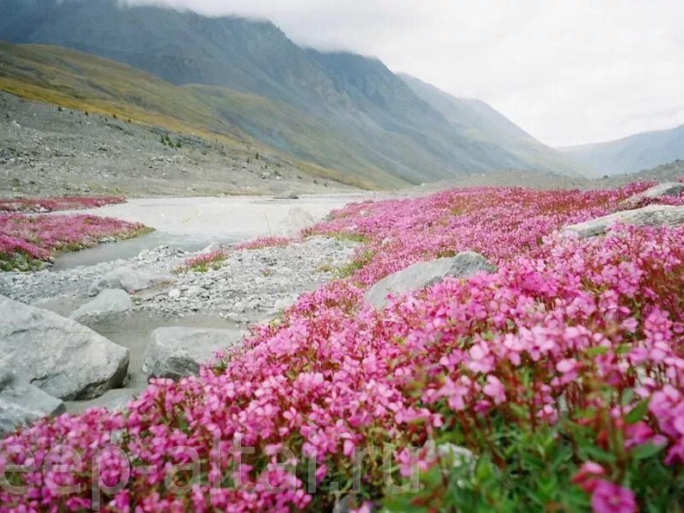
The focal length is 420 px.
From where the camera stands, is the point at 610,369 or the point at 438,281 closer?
the point at 610,369

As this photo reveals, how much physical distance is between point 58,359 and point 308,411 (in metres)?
5.58

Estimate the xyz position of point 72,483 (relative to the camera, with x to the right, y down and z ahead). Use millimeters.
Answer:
(-2013, 1700, 3217)

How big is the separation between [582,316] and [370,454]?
1.99 m

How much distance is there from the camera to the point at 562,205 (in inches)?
599

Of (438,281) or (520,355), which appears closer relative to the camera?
(520,355)

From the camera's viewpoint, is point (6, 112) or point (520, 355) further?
point (6, 112)

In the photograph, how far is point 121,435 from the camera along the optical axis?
379 cm

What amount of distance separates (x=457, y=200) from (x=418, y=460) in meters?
23.4

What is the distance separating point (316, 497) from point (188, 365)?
4.44m

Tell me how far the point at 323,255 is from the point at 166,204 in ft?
117

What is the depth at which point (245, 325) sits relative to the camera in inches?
412

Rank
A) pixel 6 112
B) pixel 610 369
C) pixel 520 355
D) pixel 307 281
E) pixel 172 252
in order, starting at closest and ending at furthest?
pixel 610 369
pixel 520 355
pixel 307 281
pixel 172 252
pixel 6 112

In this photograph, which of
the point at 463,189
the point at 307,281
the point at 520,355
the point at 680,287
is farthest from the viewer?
the point at 463,189

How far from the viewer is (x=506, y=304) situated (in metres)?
3.64

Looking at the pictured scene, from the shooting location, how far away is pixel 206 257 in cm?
1867

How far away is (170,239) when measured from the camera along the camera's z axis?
2862 centimetres

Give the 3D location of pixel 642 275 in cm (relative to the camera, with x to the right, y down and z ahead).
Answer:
(280, 18, 380)

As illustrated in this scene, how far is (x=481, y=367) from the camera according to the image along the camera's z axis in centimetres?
241

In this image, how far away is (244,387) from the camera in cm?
377

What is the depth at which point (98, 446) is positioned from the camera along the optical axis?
3.58m

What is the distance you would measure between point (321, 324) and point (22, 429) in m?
3.16

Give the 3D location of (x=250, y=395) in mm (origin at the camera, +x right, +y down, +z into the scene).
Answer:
(-839, 1287, 3913)
